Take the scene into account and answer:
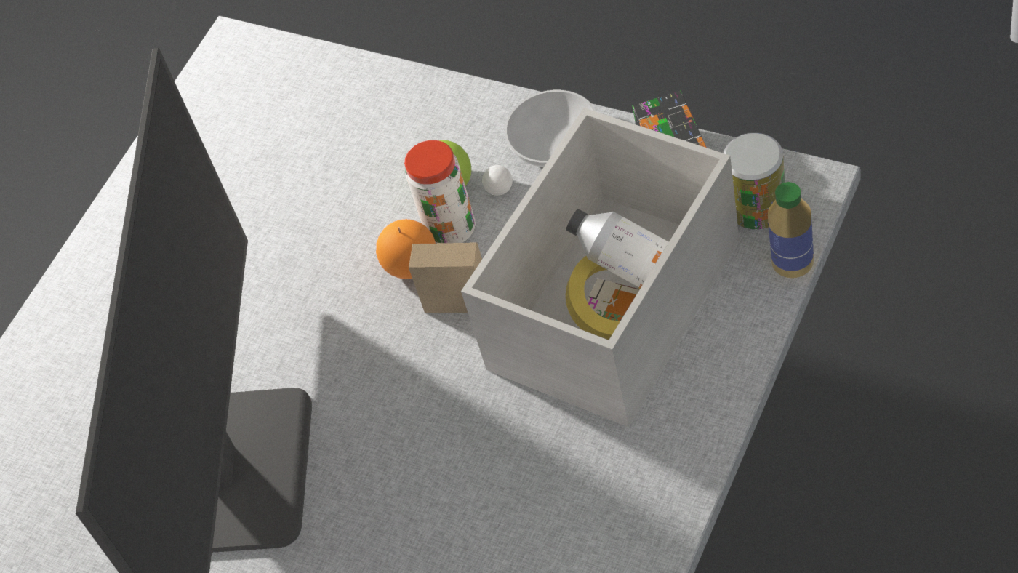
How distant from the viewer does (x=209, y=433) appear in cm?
215.5

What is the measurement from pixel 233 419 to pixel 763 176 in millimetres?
717

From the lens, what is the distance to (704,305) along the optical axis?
230.4 centimetres

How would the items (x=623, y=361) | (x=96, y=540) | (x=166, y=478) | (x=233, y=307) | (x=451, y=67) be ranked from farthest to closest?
(x=451, y=67) → (x=233, y=307) → (x=623, y=361) → (x=166, y=478) → (x=96, y=540)

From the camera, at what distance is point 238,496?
7.360ft

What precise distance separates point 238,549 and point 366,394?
25.1cm

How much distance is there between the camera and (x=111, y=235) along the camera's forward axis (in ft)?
8.293

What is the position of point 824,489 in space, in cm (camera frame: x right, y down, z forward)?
(48.8, 31.4, 288.4)

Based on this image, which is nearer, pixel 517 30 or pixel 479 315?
pixel 479 315

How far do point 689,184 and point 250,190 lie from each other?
622mm

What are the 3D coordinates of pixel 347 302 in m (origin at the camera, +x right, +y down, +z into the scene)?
(-0.208, 0.020, 2.398)

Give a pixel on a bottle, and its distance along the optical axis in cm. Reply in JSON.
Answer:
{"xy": [617, 244], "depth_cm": 219.7}

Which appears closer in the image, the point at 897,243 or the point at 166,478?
the point at 166,478

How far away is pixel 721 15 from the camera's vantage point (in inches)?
137.34

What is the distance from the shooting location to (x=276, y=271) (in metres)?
2.445

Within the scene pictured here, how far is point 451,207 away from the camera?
92.71 inches

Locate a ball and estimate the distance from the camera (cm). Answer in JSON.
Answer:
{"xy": [497, 179], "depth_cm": 242.8}

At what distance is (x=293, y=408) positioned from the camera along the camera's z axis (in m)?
2.304

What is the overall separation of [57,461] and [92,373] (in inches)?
5.15
